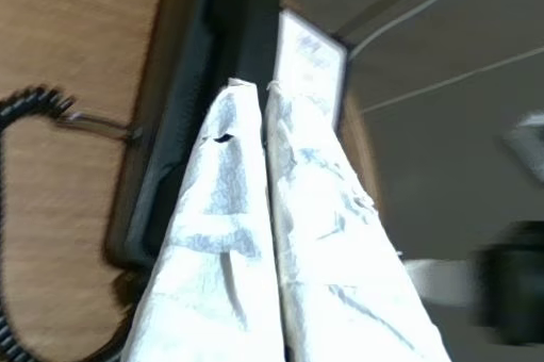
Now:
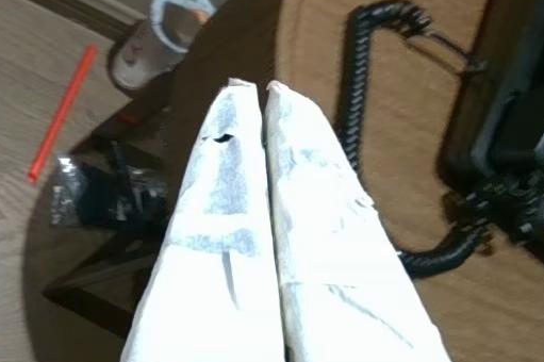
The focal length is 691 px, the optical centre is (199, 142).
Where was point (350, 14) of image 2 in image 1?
out of view
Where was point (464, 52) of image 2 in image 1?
[120, 121]
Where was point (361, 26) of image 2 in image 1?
out of view
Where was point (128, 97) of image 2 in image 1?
out of view
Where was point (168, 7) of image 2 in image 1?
out of view
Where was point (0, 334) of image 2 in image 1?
out of view
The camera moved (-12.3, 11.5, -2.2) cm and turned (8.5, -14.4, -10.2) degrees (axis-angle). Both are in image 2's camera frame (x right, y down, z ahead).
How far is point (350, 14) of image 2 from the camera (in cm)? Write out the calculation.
Match in image 1: out of view, so can't triangulate
Depth ≈ 44.1 cm
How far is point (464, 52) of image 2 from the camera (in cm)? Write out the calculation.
Match in image 1: (120, 121)
Lens distortion: small
Corrected for the turn = (120, 121) rotated by (-8.5, 14.4, 10.2) degrees = (290, 226)
Disparity in x = 290 - 464 = -174 px
Pixels from centre = 290 - 199 = 91 px
Depth = (focal length × move right - pixels from centre × move ahead) / disparity = (691 × (-12.3) - 91 × (-2.2)) / (-174) = (-8499.3 - (-200.2)) / (-174) = -8299.1 / (-174) = 47.7 cm
